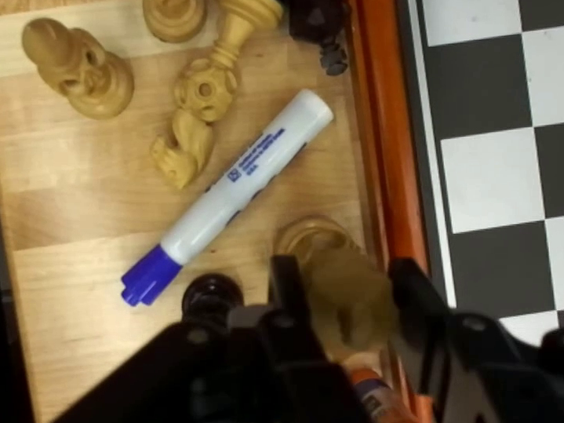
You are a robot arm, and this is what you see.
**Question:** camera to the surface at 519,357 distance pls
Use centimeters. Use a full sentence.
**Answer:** From where the picture was taken, the surface at 519,357 is about 11.5 centimeters away.

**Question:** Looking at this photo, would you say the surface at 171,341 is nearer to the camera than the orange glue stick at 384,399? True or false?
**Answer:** True.

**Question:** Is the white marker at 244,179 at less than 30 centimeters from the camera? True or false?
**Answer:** True.

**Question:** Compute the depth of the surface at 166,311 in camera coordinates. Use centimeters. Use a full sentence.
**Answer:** The range from the camera to the surface at 166,311 is 25.8 centimeters.

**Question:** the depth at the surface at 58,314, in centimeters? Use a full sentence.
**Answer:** Seen from the camera, the surface at 58,314 lies at a depth of 25.5 centimeters.

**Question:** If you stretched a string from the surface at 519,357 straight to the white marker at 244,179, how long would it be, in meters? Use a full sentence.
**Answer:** distance from the surface at 519,357 to the white marker at 244,179 is roughly 0.147 meters

